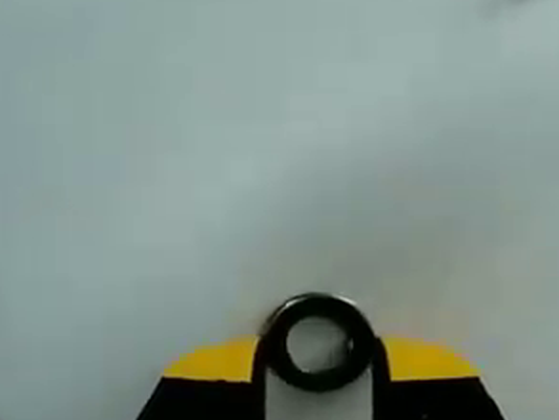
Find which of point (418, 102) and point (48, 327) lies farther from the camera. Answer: point (48, 327)
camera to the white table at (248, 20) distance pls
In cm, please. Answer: 13.6 centimetres
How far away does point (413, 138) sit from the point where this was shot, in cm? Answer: 13.2 centimetres
